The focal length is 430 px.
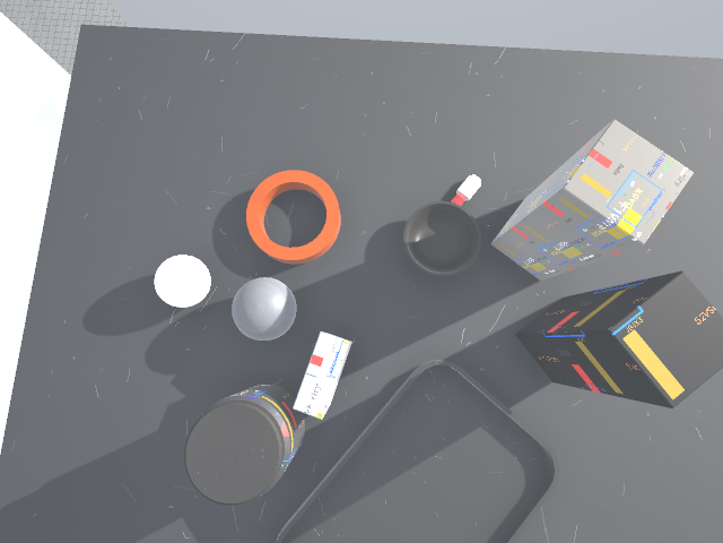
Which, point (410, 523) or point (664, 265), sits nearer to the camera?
point (410, 523)

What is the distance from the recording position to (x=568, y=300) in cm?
45.7

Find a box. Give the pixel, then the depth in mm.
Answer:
(322, 375), 392 mm

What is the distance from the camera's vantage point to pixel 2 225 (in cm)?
58.0

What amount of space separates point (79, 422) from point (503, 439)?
46.1 centimetres

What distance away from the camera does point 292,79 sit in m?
0.537

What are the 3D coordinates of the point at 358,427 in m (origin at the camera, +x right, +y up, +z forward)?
(-0.003, -0.169, 0.471)

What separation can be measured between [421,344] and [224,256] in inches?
9.78

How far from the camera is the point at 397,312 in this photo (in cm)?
49.0

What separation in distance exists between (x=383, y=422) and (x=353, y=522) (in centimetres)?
10.5

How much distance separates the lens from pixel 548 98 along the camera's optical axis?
53.0cm

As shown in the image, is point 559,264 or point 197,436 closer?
point 197,436

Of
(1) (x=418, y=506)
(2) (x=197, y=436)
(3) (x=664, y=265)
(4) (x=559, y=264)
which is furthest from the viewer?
(3) (x=664, y=265)

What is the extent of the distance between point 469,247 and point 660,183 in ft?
0.656

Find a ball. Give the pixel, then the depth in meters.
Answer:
[263,309], 0.426 meters

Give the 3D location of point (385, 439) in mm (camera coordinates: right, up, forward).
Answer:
(26, -181, 466)

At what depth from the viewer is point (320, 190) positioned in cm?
48.9

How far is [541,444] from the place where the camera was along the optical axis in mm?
451

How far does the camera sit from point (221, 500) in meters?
0.347

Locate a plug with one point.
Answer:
[467,189]
